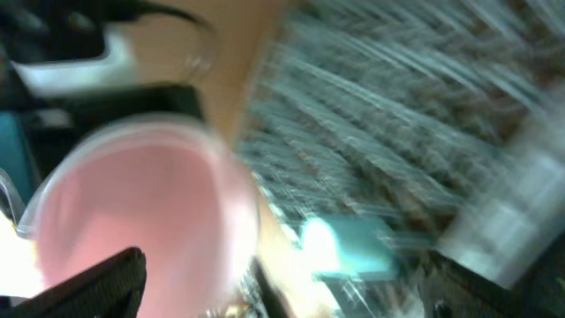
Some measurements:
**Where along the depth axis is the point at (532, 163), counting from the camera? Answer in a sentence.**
The z-distance from the camera to the point at (532, 163) is 19.9 cm.

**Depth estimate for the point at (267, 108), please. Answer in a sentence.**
The point at (267, 108) lies at roughly 61.8 cm from the camera.

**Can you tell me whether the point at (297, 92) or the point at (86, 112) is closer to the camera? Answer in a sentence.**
Weighing the point at (297, 92) against the point at (86, 112) for camera distance, the nearer is the point at (86, 112).

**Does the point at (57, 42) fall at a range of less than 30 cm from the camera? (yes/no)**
Yes

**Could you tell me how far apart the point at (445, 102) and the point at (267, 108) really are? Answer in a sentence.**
The direct distance between the point at (445, 102) and the point at (267, 108) works out to 36.7 cm.

